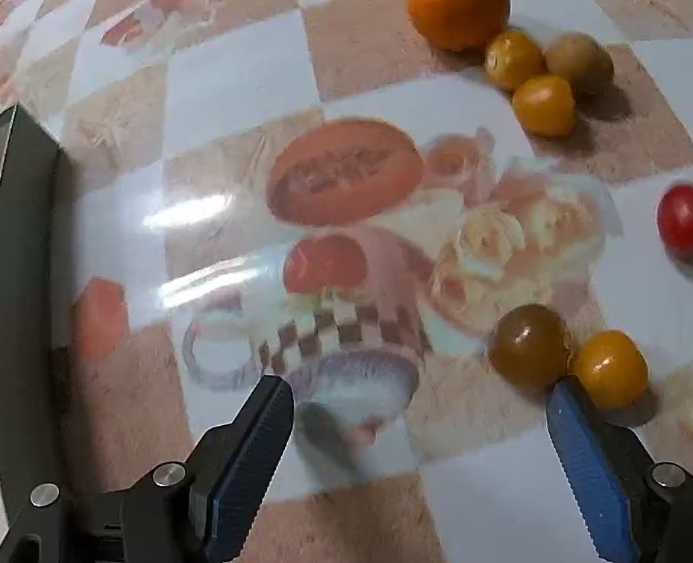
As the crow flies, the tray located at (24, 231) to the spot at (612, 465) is 8 inches.
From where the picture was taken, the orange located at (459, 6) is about 5 inches away.
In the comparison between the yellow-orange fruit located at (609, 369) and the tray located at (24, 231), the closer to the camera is the yellow-orange fruit.
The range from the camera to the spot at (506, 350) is 4 inches.
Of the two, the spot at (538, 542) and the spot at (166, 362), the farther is the spot at (166, 362).
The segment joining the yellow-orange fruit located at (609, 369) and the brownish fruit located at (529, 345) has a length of 1 inch.
